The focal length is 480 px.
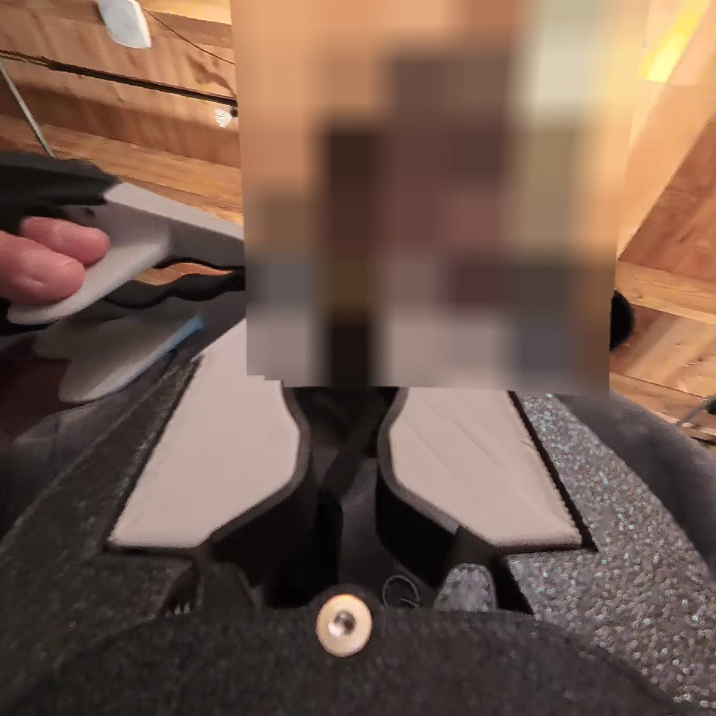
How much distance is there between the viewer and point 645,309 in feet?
11.540

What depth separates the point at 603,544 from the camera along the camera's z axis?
6.7 cm

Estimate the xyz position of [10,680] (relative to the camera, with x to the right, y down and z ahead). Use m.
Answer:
(-0.036, 0.033, 0.053)

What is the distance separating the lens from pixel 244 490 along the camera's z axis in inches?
2.83

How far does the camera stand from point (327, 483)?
0.844ft

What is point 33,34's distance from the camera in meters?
3.044

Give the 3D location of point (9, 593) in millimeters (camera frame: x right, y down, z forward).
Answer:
(-42, 28, 60)

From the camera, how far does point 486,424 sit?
83mm

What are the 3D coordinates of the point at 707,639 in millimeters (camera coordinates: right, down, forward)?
(39, 31, 58)

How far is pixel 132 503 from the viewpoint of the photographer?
0.070 m

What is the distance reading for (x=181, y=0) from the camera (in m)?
2.383

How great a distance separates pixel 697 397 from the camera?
13.295 feet
